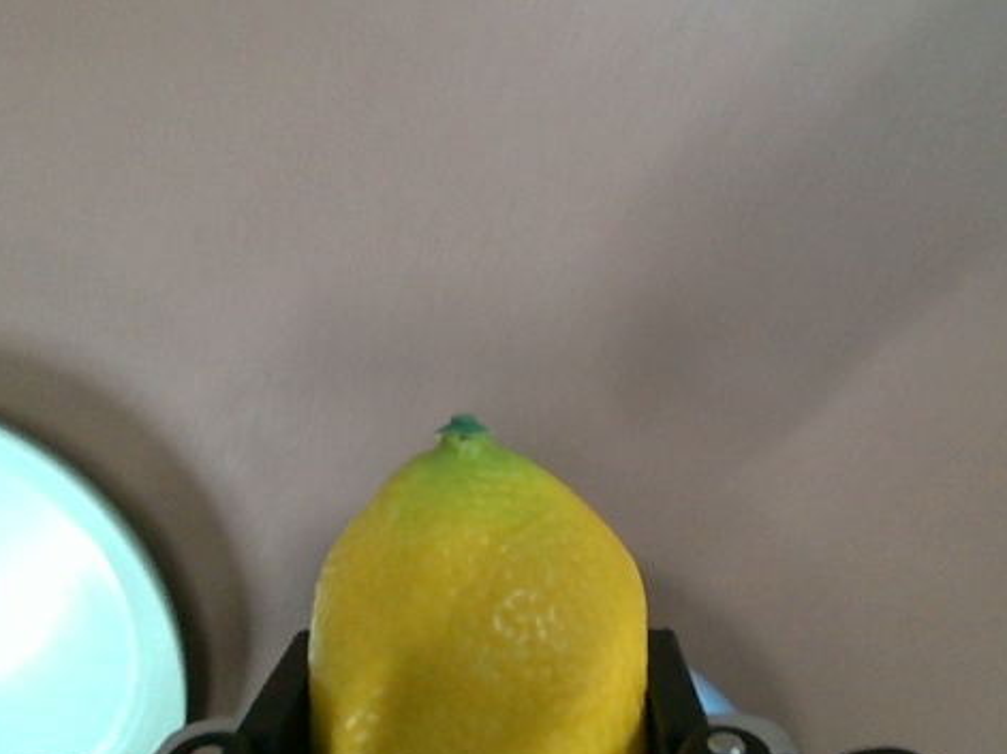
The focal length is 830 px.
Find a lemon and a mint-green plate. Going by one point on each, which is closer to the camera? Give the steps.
Lemon: pixel (477, 633), depth ≈ 11.6 cm
Mint-green plate: pixel (16, 635), depth ≈ 28.2 cm
Depths: 11.6 < 28.2
Answer: lemon
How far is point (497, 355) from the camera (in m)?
0.27
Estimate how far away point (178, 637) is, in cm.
27.7
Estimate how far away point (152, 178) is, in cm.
25.6
